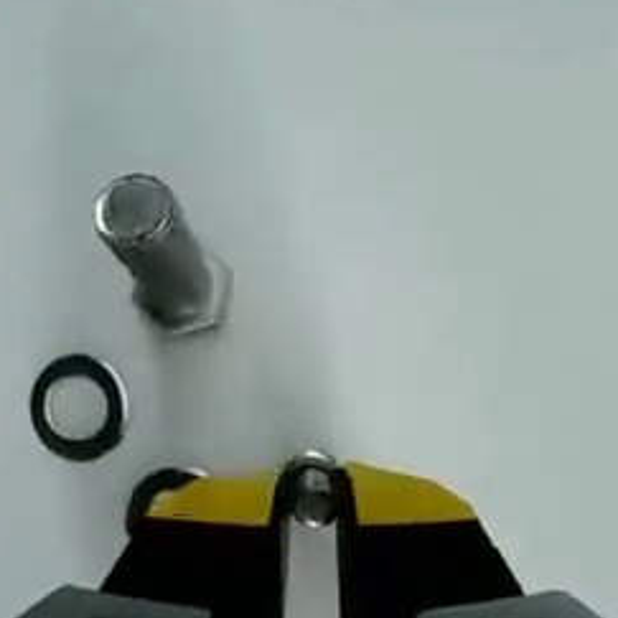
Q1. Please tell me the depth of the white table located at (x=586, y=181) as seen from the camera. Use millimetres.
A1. 199

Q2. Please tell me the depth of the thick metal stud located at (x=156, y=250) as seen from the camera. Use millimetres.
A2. 122

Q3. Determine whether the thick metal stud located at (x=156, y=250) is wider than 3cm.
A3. No

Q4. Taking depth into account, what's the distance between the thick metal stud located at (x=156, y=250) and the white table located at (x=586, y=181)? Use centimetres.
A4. 17.4

